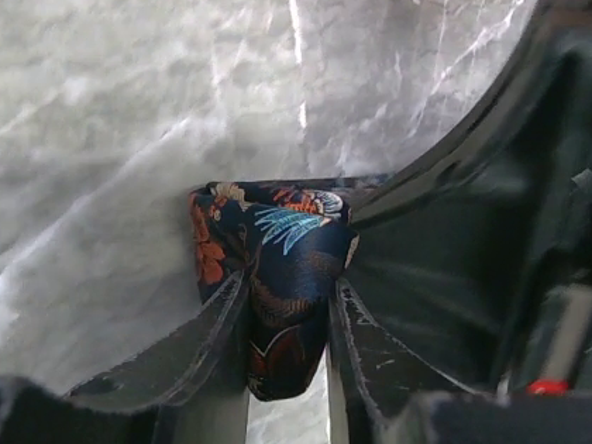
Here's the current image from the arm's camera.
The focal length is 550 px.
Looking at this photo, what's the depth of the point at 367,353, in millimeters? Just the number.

91

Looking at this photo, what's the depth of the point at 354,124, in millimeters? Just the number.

225

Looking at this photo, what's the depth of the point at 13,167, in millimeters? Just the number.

154

